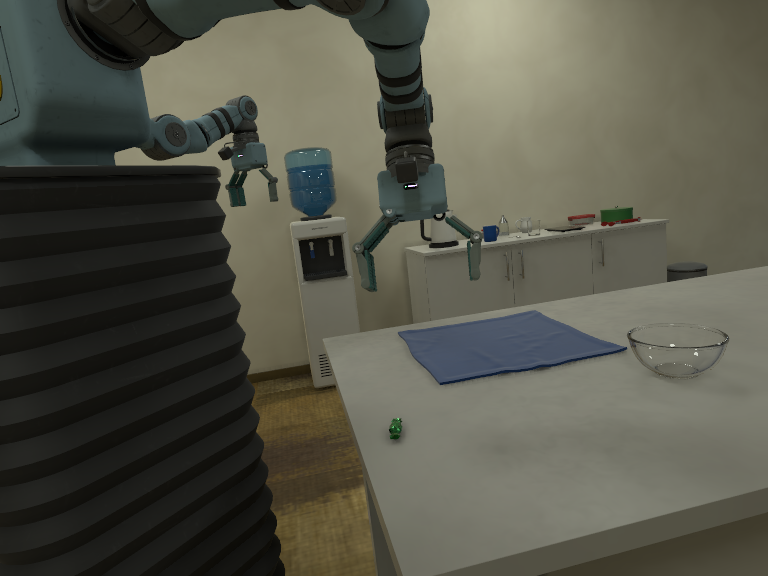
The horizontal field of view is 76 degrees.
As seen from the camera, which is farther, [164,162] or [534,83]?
[534,83]

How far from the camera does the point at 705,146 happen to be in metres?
3.57

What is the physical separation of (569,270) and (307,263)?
157.6 centimetres

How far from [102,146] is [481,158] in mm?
2849

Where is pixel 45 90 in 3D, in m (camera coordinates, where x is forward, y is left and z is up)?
(0.552, 0.380, 0.222)

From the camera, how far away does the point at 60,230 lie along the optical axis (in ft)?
1.79

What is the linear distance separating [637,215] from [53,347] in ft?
12.31

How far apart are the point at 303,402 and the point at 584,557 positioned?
2.43m

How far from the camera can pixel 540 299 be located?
2974mm

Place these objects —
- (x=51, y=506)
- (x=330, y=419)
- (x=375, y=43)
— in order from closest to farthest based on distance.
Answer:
(x=375, y=43), (x=51, y=506), (x=330, y=419)

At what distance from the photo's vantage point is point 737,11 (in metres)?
3.46

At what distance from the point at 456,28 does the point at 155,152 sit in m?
2.63

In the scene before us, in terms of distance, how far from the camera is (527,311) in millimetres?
1119

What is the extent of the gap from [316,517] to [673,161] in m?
3.41

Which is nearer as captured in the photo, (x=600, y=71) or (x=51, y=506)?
(x=51, y=506)

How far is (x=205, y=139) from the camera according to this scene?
1.10 metres

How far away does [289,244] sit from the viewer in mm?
3065

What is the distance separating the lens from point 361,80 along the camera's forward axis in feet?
9.88

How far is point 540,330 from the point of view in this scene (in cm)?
96.8

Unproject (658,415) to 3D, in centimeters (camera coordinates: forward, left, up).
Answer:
(58.6, -32.7, -15.2)

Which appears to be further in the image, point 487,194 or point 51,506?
point 487,194

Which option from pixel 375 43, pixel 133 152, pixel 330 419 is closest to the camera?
pixel 375 43

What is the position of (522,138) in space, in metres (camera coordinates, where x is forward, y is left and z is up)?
(3.275, -0.923, 0.996)
